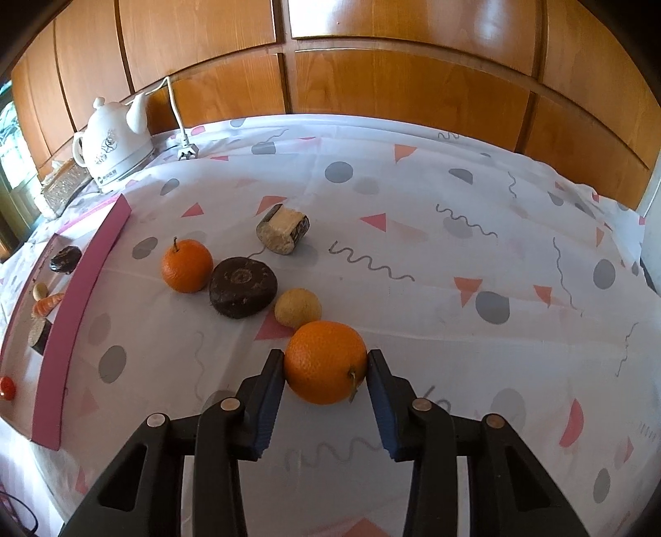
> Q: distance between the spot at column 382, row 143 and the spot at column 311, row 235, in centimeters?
Approx. 14.0 centimeters.
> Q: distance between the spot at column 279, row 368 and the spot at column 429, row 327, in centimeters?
Approx. 9.7 centimeters.
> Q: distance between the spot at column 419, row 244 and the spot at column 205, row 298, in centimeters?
Approx. 16.7 centimeters.
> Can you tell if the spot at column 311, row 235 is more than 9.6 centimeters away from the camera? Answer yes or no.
Yes.
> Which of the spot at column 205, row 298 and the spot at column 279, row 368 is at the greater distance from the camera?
The spot at column 205, row 298.
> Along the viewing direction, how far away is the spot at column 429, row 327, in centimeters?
Approx. 14.8 centimeters.
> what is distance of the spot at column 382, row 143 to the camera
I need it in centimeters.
Approx. 23.8 centimeters.
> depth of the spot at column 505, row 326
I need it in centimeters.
Approx. 14.2 centimeters.
